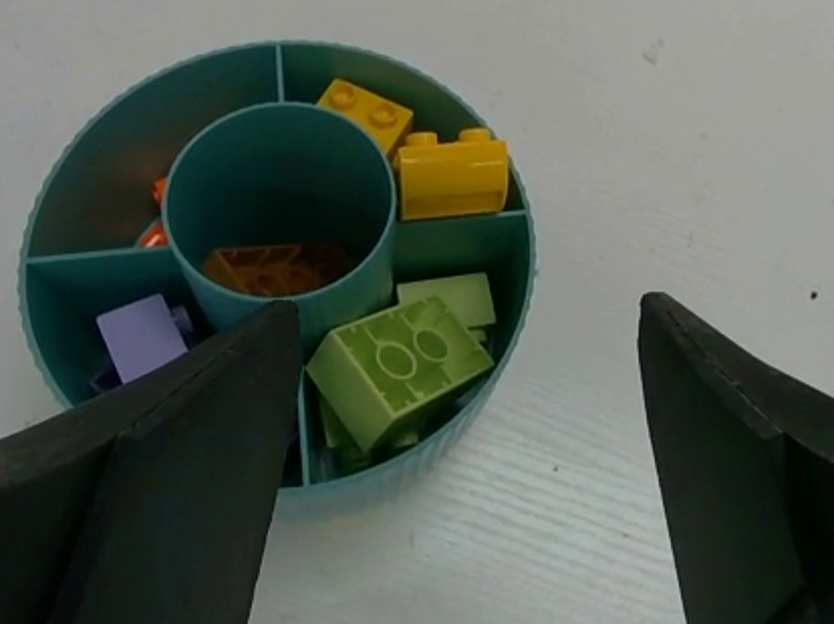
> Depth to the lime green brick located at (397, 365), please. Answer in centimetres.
Approximately 23 cm.
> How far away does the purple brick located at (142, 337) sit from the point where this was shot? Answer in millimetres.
That's 229 mm.
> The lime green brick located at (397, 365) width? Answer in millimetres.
My estimate is 34 mm.
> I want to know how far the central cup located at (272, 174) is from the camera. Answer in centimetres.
Its depth is about 25 cm.
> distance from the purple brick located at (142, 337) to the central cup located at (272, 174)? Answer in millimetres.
The distance is about 62 mm.
